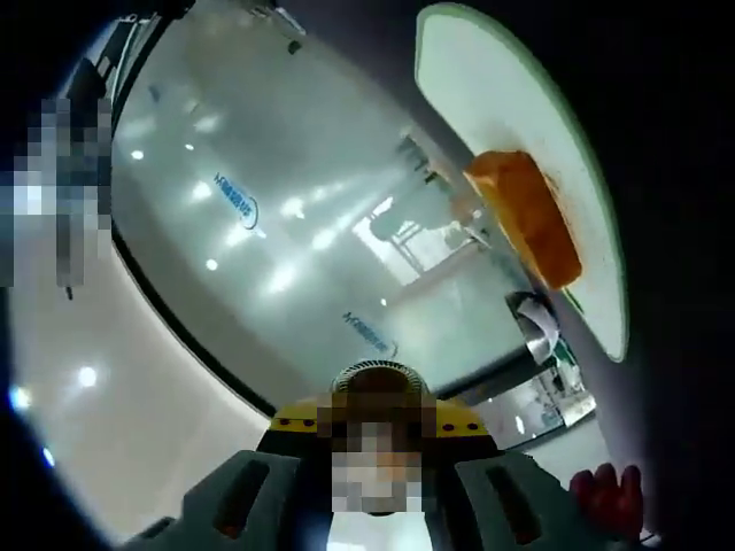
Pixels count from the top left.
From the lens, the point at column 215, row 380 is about 46 inches away.
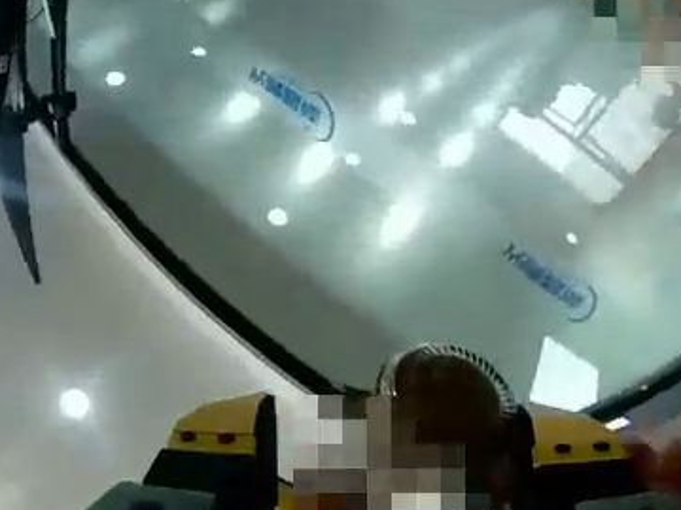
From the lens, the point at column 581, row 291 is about 28 inches away.
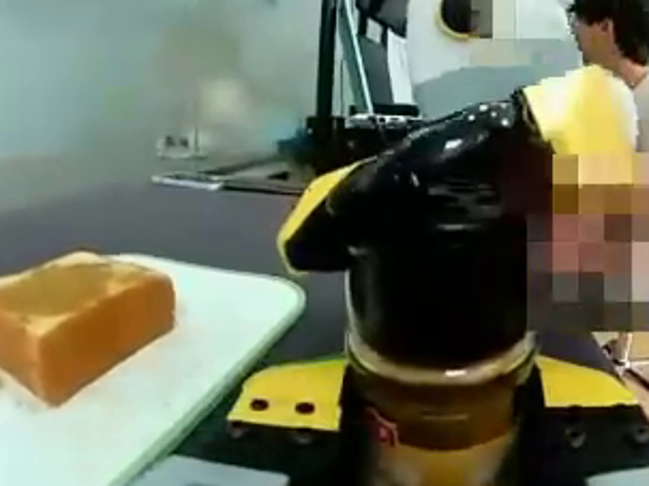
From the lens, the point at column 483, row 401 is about 3 inches away.
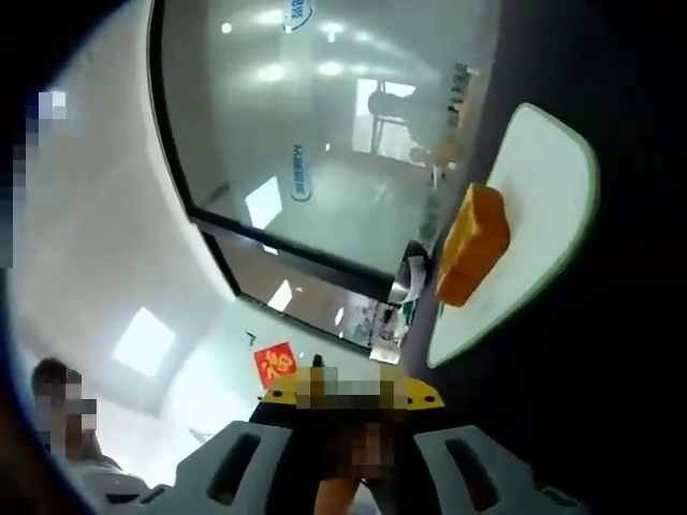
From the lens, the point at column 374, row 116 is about 21 inches away.
